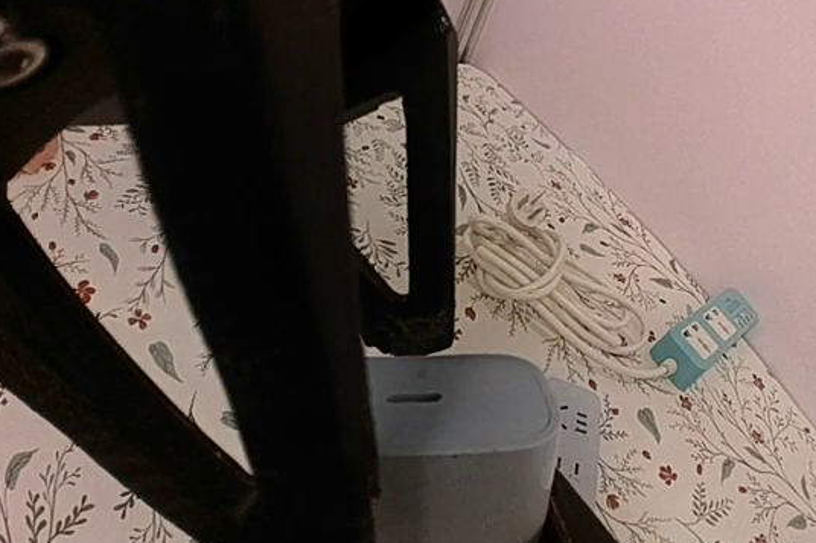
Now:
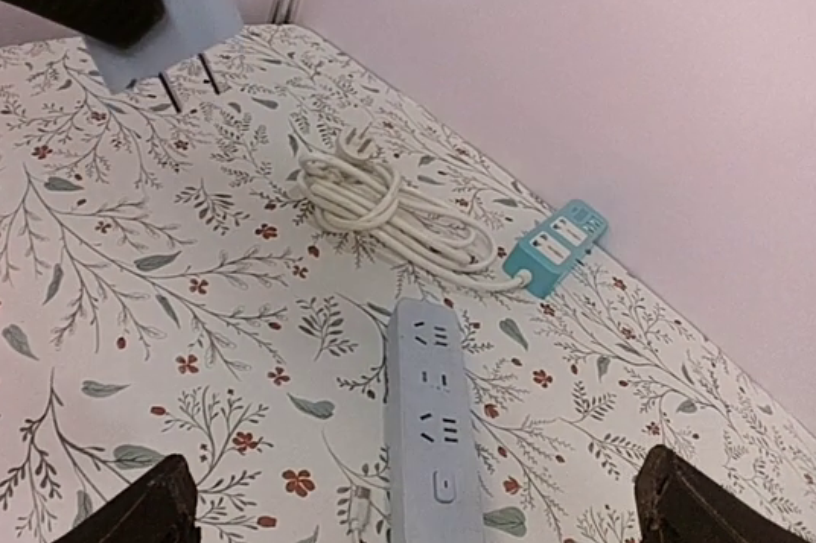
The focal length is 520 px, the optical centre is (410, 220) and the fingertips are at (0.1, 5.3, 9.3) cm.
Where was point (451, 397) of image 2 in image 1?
[580, 486]
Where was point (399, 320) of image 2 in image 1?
[545, 400]
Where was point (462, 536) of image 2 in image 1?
out of view
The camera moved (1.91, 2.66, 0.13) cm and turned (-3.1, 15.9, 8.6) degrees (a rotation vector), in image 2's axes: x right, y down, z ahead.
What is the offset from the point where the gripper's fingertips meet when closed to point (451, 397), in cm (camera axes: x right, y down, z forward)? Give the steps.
In image 1: (580, 486)
Lens distortion: too large to triangulate
Estimated depth ≈ 29.3 cm
Right of the camera ≈ 2.4 cm
Down from the camera ≈ 10.4 cm
From the fingertips = (right, down, depth) - fingertips = (2.4, 10.4, 29.3) - (0.1, 5.3, 9.3) = (2.3, 5.1, 20.0) cm
Between the fingers? no
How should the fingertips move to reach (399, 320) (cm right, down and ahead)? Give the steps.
In image 1: (545, 400)
Lens distortion: too large to triangulate
Estimated depth ≈ 32.9 cm
Right of the camera = (x - centre x) × depth / focal length = (399 - 410) × 32.9 / 520 = -0.7 cm
Down from the camera = (y - centre y) × depth / focal length = (320 - 220) × 32.9 / 520 = 6.3 cm
From the fingertips = (right, down, depth) - fingertips = (-0.7, 6.3, 32.9) - (0.1, 5.3, 9.3) = (-0.8, 1.0, 23.6) cm
Between the fingers? no
